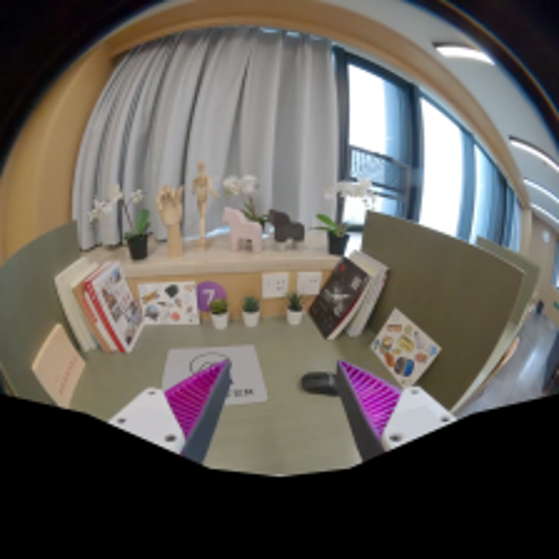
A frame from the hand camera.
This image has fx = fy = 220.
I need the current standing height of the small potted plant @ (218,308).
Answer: 8.7 centimeters
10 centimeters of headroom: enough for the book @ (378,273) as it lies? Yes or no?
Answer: no
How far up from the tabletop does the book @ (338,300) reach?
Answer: 19.6 centimeters
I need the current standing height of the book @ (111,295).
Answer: 22.4 centimeters
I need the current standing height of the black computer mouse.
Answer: 3.8 centimeters
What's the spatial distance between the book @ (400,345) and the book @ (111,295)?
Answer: 82.2 centimeters
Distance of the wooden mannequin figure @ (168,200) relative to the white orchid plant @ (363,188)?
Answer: 61.3 centimeters
